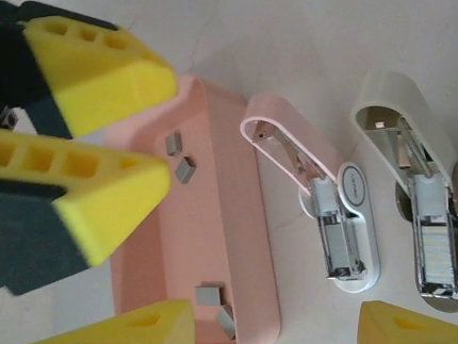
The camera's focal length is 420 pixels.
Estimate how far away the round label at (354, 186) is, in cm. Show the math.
True span ≈ 2.0 cm
Opposite edges: (350, 166), (358, 206)
Span in pixels = √((358 − 350)² + (206 − 166)²) = 41 px
Distance from the camera = focal length × true span ÷ span in pixels = 420 × 2.0 ÷ 41 = 20.5 cm
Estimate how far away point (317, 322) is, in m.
0.239
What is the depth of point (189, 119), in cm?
32.5
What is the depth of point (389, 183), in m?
0.214
